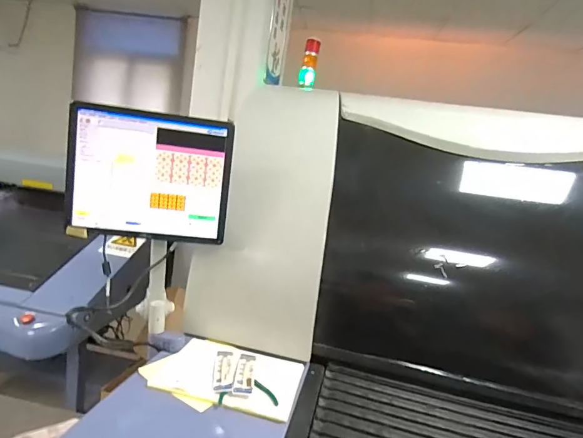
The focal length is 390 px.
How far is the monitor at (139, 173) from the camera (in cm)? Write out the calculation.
Edge pixels: (65, 164), (229, 182)
Physical size ≈ 39.8 cm
Size in pixels = √((229 − 65)² + (182 − 164)²) = 165 px
Distance from the camera = focal length × physical size ÷ size in pixels = 390 × 39.8 ÷ 165 = 94.1 cm
